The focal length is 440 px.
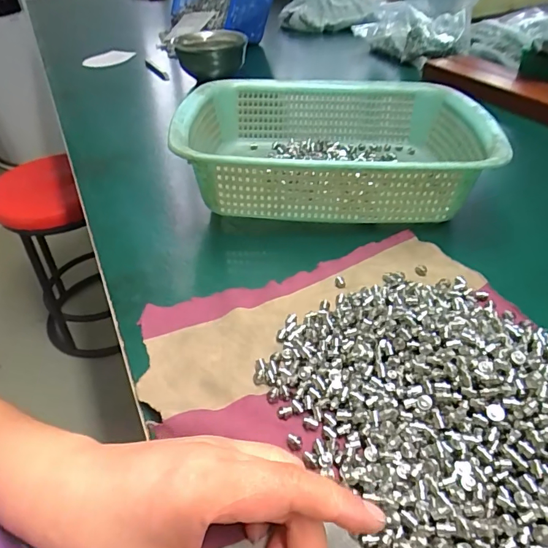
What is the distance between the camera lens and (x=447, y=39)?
0.740 m

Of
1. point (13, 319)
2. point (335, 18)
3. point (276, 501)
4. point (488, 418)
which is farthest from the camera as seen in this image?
point (13, 319)

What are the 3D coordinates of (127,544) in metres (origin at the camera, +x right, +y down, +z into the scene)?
(-0.057, 0.106, 0.171)

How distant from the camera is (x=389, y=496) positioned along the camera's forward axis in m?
0.218

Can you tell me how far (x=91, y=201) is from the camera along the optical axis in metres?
0.478

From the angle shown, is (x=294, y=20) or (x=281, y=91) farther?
(x=294, y=20)

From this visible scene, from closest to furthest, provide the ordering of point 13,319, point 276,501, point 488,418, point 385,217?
1. point 276,501
2. point 488,418
3. point 385,217
4. point 13,319

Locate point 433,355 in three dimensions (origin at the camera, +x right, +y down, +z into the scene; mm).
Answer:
(96, 49, 265)

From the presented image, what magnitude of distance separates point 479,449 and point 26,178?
1.203 metres

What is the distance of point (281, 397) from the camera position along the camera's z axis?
27.3cm

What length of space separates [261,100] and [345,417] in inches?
15.38

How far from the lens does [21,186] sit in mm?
1094

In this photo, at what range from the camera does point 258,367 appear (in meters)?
0.289

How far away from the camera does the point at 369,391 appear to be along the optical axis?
0.869 feet

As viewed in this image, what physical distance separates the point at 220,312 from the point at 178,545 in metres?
0.177

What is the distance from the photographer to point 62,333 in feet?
4.089

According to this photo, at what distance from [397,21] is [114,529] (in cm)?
88.8

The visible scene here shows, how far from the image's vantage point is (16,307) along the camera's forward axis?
6.914 ft

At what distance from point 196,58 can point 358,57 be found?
0.374 metres

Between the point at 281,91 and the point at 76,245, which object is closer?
the point at 281,91

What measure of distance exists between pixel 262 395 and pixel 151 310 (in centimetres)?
11.7

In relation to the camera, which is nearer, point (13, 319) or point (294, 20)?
point (294, 20)

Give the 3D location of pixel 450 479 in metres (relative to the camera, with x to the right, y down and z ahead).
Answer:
(0.091, 0.106, 0.225)
